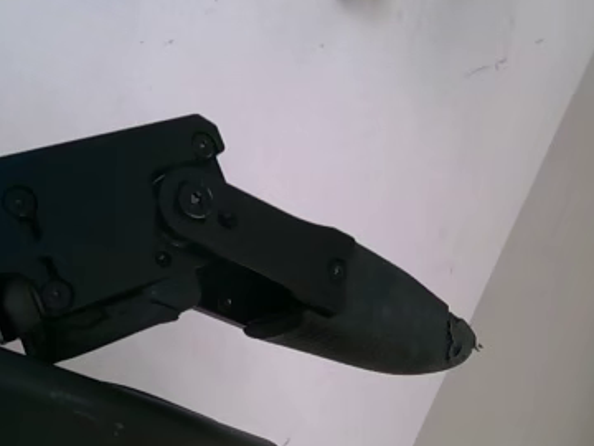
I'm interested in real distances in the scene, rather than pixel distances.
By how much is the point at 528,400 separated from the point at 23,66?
53.7 centimetres

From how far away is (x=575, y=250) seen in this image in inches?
26.31

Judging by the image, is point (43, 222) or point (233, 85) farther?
point (233, 85)

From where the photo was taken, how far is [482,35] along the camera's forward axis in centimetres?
53.1

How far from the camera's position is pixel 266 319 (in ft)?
0.338

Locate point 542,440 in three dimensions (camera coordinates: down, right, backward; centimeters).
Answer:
(19.7, 22.2, -59.0)

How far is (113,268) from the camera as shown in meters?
0.081

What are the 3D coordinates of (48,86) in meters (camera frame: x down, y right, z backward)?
(-0.049, -0.090, -0.233)

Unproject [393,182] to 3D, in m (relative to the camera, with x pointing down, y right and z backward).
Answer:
(-0.027, 0.064, -0.450)

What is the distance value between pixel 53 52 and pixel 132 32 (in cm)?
3.8

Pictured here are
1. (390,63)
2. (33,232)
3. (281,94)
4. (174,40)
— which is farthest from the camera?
(390,63)

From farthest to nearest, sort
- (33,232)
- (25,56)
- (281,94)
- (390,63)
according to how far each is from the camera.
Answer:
1. (390,63)
2. (281,94)
3. (25,56)
4. (33,232)

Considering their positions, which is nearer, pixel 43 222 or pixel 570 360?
pixel 43 222

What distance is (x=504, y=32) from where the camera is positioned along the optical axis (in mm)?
563

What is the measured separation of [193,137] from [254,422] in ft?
0.982

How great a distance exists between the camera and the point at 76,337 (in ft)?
0.265

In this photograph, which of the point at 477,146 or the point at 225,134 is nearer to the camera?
the point at 225,134

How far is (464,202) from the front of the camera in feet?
1.806

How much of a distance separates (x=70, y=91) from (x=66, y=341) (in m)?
0.181

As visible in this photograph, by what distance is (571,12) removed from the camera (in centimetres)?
69.7

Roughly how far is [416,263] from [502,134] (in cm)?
17.1

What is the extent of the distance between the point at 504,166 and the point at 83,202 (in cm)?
57.4

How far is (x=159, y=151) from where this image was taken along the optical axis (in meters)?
0.088
